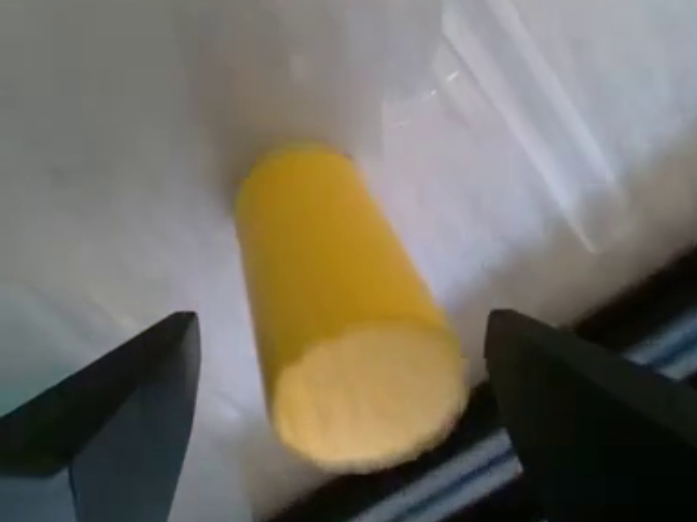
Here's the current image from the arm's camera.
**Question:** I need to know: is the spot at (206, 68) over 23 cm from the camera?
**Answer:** No.

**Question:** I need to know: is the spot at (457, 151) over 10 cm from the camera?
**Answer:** Yes.

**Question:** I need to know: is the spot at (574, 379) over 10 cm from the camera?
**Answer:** No.

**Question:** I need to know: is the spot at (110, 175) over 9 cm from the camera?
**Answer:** Yes.

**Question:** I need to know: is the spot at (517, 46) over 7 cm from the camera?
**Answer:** Yes.

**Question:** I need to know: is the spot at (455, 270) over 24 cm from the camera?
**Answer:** No.

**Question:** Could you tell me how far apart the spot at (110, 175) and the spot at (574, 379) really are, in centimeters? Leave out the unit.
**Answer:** 9.6

